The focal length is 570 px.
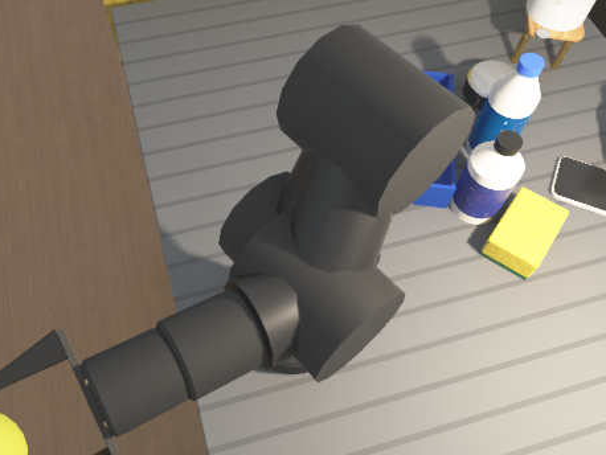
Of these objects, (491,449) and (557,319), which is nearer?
(491,449)

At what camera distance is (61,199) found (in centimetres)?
179.8

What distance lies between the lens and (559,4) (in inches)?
33.45

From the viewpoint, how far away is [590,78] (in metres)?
0.95

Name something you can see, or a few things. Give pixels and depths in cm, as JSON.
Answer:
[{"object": "sponge", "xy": [524, 233], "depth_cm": 74.0}, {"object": "bottle", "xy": [488, 179], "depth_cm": 71.0}]

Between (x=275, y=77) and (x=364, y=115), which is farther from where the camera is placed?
(x=275, y=77)

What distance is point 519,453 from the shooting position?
0.63 metres

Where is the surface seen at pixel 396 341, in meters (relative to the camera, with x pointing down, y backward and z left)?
(0.141, -0.694, -0.114)

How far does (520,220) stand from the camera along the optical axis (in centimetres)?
75.0

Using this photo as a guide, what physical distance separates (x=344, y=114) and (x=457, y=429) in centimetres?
41.0

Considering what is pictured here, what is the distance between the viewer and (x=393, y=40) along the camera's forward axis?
976mm

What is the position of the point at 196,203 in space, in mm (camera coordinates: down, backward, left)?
(-34, -784, 149)

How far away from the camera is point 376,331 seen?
0.51 meters

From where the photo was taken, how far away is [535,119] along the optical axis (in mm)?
898

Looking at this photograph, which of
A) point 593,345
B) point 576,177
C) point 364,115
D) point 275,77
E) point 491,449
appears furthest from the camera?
point 275,77

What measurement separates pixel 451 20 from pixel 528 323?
1.841 ft

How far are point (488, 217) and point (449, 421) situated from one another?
0.928 feet

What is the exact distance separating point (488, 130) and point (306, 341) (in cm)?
48.1
